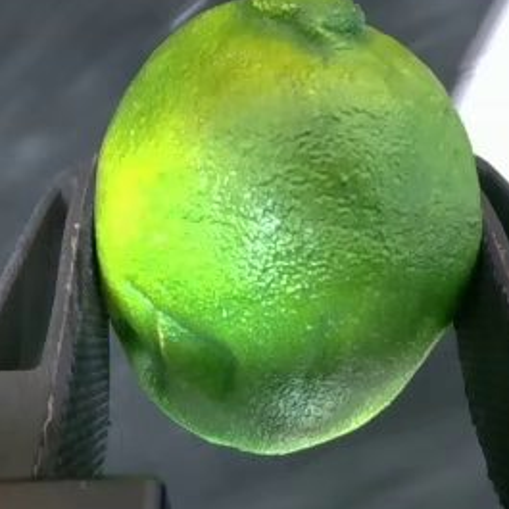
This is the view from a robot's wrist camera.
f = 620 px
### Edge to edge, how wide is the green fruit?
5.5 centimetres

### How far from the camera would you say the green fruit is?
7.2 centimetres

